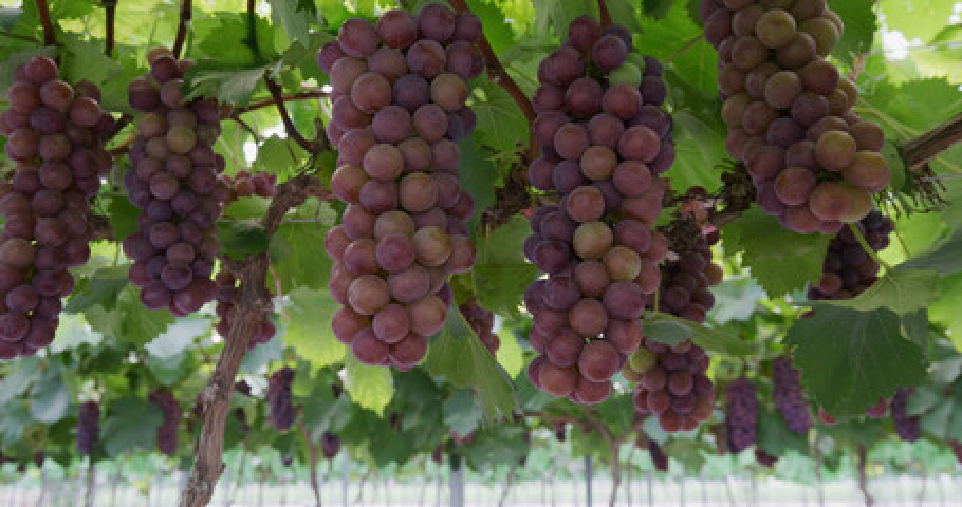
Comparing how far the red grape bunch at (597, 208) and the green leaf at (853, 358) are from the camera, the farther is the green leaf.
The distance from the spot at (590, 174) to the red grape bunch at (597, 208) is 2 cm.
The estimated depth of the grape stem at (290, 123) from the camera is 96 cm.
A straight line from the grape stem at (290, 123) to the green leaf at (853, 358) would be 49 cm long.
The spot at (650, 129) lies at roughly 65 cm from the camera.
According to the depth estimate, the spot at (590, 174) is 65 cm from the camera.
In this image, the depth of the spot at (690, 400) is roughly 86 cm.
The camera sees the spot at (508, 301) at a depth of 87 cm.
